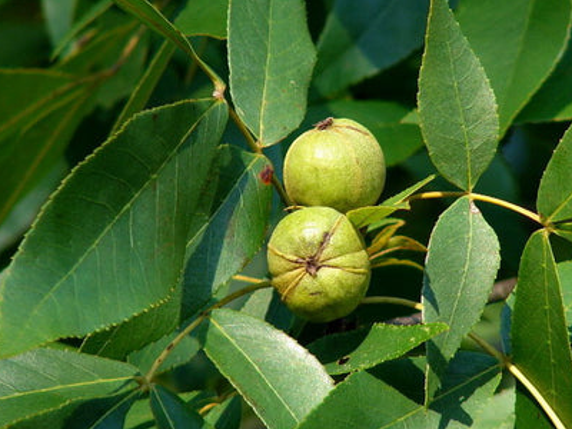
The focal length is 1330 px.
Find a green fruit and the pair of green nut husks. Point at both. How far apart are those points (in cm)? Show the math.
Green fruit: at (318, 263), depth: about 38.1 cm
Pair of green nut husks: at (322, 223), depth: about 38.3 cm
Difference across the image: about 1.1 cm
Depth difference = 38.3 - 38.1 = 0.2 cm
Distance = sqrt(difference across the image^2 + depth difference^2) = sqrt(1.1^2 + 0.2^2) = 1.1 cm
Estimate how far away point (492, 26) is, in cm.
50.1
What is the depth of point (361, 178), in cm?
39.6
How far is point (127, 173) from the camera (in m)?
0.354
